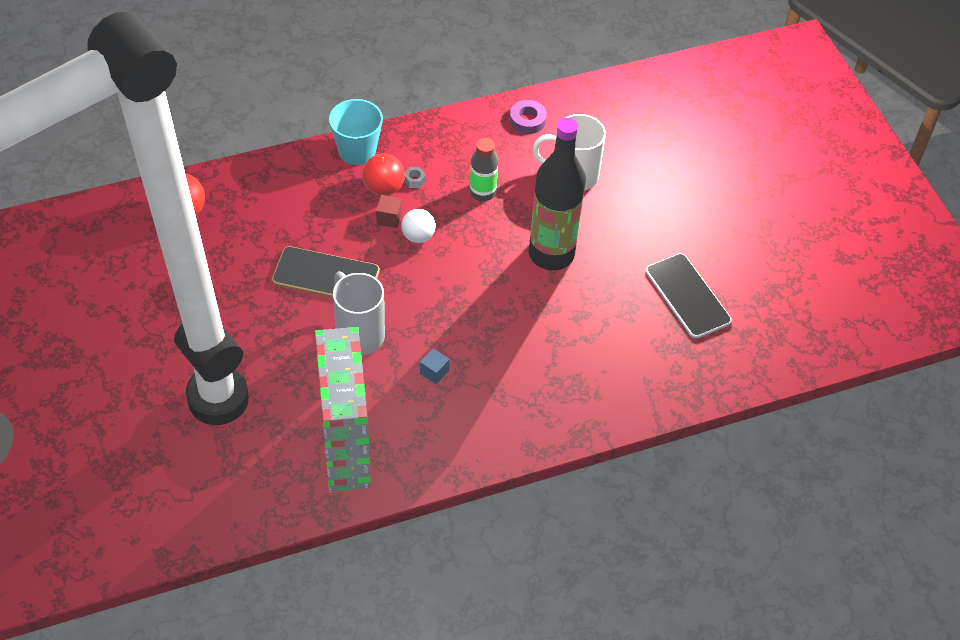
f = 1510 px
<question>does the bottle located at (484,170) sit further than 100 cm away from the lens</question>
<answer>Yes.</answer>
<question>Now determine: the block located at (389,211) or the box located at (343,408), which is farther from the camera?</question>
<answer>Seen from the camera, of the block located at (389,211) and the box located at (343,408) the further one is the block.</answer>
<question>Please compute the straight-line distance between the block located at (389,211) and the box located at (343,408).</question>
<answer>The direct distance between the block located at (389,211) and the box located at (343,408) works out to 51 cm.</answer>
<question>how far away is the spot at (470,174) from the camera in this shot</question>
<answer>The range from the camera to the spot at (470,174) is 249 cm.</answer>
